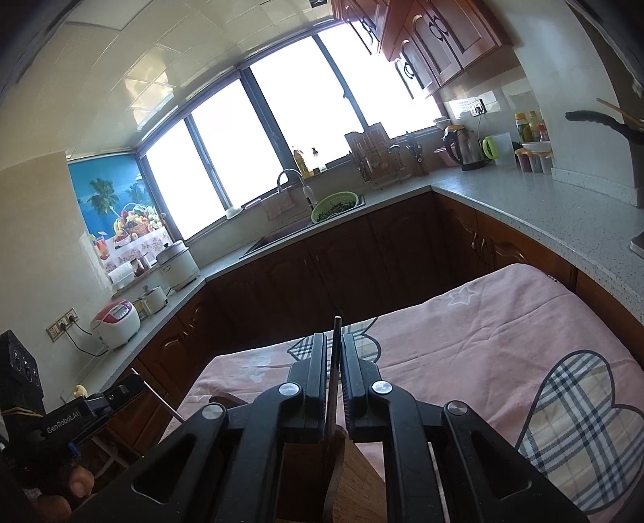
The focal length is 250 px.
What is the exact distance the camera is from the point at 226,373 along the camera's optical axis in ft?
1.625

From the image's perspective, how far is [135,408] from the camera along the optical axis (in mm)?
719

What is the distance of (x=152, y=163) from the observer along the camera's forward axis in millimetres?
1878

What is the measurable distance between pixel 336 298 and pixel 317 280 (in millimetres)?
156

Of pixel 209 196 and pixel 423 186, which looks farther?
pixel 209 196

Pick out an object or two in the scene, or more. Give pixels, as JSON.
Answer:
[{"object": "countertop", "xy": [563, 217]}]

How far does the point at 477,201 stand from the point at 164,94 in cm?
227.9

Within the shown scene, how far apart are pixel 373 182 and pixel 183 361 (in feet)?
5.084

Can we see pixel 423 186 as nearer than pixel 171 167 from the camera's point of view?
Yes

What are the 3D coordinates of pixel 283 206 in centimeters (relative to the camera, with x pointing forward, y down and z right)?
(177.2, -51.2, -32.2)

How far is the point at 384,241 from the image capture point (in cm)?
124.5

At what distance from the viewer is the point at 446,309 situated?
0.391 metres

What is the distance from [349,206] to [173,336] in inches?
48.08

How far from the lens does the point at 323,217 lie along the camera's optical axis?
4.825 ft

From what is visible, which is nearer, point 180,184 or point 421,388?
point 421,388

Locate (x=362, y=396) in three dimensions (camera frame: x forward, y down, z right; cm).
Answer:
(7.6, 4.0, 1.2)

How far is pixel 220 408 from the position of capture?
6.7cm

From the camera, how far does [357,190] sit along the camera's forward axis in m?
1.630
